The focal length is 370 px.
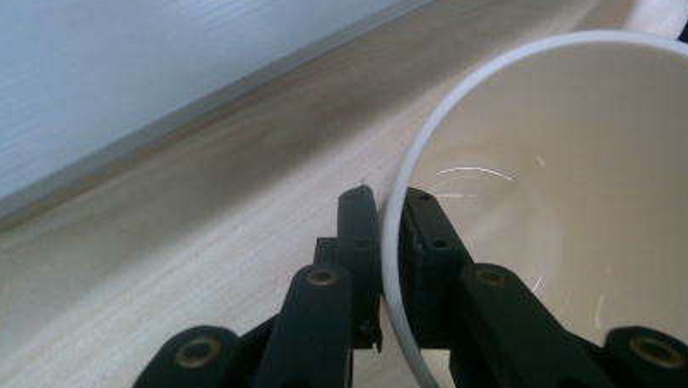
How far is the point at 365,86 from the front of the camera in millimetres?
196

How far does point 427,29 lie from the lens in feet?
0.70

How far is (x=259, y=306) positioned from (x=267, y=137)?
78mm

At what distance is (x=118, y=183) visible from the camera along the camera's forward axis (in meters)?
0.16

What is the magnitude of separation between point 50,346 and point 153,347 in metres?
0.04

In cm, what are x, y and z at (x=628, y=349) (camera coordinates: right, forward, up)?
(4.4, 5.6, -2.4)

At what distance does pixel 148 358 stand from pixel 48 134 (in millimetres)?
99

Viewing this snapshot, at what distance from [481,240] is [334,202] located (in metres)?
0.07

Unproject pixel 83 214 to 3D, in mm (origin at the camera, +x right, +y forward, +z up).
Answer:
(-110, 157, -9)

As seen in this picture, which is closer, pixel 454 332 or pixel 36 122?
pixel 454 332

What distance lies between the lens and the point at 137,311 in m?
0.15

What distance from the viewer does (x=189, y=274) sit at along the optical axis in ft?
0.50

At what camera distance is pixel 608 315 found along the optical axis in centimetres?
14.9

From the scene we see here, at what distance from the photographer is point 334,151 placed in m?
0.18

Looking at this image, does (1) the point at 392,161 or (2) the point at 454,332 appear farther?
(1) the point at 392,161

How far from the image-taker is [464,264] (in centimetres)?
7.5

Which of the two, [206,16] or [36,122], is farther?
[206,16]

